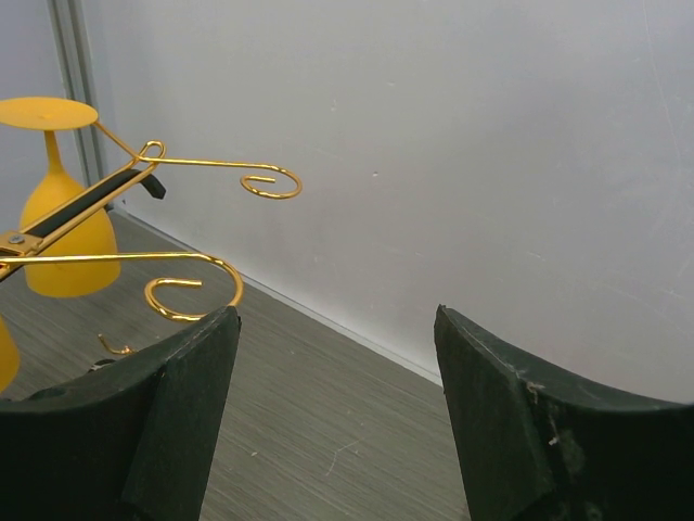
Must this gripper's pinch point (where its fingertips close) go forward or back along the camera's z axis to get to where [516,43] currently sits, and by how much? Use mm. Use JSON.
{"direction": "forward", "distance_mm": 222}

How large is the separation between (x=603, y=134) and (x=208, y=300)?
511mm

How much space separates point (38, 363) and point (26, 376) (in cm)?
1.9

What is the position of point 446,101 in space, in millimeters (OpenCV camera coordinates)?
(105, -163, 422)

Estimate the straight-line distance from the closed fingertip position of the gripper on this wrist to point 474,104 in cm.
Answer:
34.1

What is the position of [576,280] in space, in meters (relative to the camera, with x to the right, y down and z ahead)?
(0.246, 0.016, 0.442)

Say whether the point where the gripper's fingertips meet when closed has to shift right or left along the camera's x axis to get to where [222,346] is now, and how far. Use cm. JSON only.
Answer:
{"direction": "left", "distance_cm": 3.5}

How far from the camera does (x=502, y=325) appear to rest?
50.8 cm

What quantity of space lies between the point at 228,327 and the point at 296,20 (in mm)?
424

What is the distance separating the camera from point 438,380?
1.881 ft

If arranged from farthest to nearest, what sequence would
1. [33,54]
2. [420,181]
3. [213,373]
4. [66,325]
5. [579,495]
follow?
[33,54] > [66,325] > [420,181] > [213,373] > [579,495]

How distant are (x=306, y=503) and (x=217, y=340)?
362 millimetres

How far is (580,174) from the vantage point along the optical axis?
0.40m

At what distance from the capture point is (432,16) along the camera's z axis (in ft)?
1.29

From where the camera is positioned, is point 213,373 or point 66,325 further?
point 66,325

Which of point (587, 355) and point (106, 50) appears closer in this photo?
point (587, 355)

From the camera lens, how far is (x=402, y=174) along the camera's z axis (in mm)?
480

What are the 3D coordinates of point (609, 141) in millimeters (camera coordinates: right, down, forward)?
(237, -109, 372)

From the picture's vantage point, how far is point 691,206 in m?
0.37

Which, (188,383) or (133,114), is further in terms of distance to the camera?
(133,114)

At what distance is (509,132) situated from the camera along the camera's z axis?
40.8cm

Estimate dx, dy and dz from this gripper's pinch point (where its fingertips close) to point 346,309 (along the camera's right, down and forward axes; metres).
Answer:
(0.010, 0.046, 0.468)

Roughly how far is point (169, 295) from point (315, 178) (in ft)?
0.88

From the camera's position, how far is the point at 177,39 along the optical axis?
0.54 metres

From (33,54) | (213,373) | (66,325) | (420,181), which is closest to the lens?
(213,373)

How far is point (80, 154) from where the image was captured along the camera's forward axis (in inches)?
27.52

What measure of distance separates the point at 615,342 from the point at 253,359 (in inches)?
16.46
